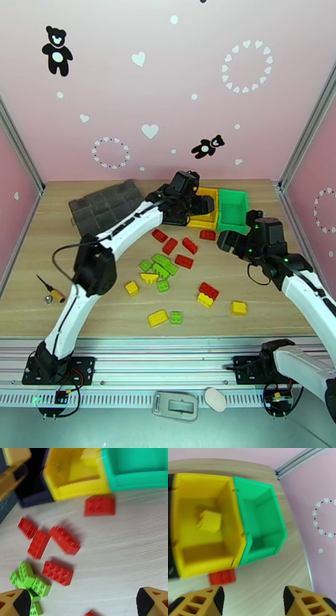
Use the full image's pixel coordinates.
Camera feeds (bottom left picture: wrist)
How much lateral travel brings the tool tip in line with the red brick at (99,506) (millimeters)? 31 mm to the right
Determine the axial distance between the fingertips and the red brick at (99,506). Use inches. 7.6 in
